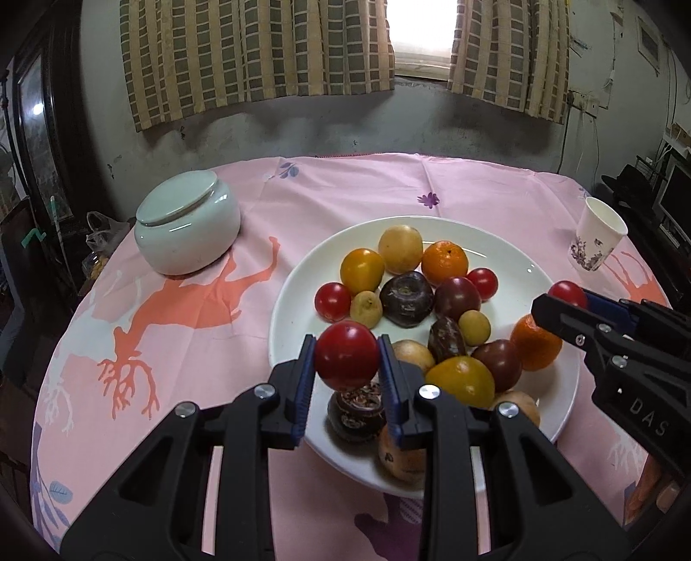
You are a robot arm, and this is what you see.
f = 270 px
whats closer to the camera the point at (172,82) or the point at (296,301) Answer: the point at (296,301)
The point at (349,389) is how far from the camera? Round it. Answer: approx. 11 cm
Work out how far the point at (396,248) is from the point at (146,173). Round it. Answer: approx. 115 cm
